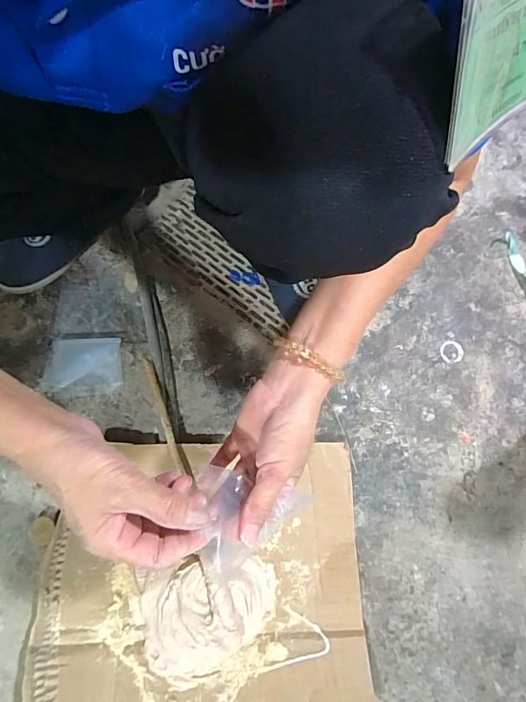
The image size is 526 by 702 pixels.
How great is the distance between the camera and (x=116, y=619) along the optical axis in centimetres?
41.3

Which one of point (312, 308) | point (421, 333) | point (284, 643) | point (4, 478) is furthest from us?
point (421, 333)

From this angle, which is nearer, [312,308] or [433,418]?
[312,308]

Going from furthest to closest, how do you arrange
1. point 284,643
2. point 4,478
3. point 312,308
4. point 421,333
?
point 421,333 > point 4,478 > point 284,643 > point 312,308

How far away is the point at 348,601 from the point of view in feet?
1.430

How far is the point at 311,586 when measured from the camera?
0.440 meters

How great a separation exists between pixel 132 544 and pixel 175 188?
489mm

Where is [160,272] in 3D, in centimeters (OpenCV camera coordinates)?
(-13.9, -10.7, 55.2)

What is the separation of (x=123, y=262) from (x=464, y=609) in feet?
1.929

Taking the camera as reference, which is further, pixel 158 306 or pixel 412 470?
pixel 158 306

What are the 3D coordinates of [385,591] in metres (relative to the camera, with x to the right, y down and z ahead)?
(0.134, 0.263, 0.445)

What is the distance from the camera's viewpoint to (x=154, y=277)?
0.549 meters

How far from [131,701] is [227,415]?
29.0 cm

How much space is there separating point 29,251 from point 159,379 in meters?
0.233

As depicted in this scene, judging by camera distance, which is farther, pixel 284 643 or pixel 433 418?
pixel 433 418

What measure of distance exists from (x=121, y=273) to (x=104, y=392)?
165 millimetres

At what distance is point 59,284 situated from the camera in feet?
1.795

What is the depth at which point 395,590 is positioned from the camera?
0.445 metres

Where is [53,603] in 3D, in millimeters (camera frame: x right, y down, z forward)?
(-211, 255, 410)

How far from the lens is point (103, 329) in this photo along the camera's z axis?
52.9cm

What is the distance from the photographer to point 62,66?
0.203m

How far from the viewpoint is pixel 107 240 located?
568mm

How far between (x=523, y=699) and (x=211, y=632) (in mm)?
330
